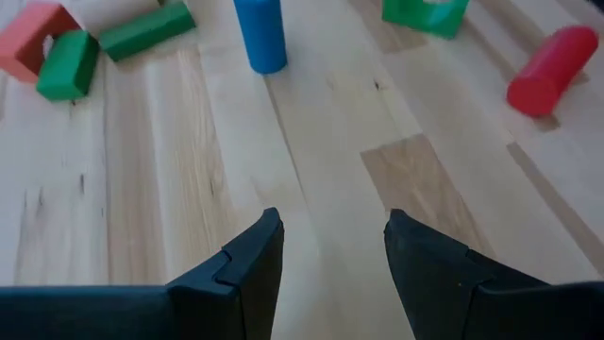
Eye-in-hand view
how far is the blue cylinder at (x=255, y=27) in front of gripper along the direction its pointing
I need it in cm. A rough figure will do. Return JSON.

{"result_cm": 12}

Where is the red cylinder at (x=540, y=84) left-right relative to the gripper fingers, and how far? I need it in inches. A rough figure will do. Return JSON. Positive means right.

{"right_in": 5}

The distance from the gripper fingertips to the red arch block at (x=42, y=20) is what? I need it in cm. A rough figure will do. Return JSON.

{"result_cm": 28}

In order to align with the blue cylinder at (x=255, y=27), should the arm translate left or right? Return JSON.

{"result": "left"}

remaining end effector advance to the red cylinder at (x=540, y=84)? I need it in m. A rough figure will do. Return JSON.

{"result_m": 0.10}

